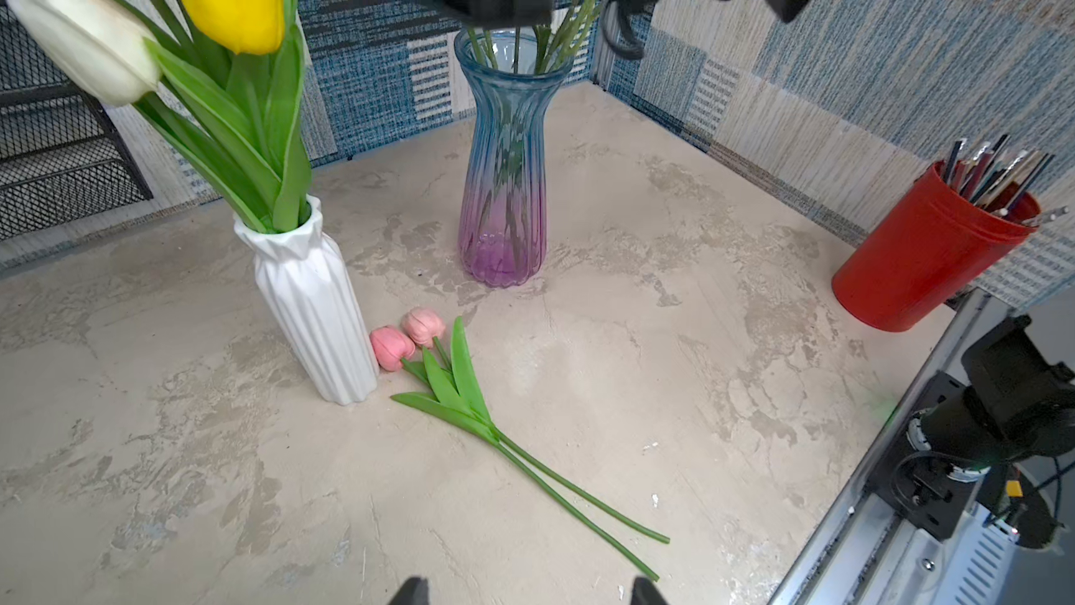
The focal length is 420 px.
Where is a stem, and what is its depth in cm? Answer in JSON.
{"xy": [499, 434], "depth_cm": 38.7}
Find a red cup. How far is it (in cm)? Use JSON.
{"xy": [939, 239], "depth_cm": 44.2}
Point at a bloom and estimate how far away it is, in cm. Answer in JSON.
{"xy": [89, 35], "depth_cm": 14.6}
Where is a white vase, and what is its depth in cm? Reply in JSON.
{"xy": [300, 273], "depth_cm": 27.6}
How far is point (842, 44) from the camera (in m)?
0.579
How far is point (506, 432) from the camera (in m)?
0.397
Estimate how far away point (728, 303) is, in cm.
52.5
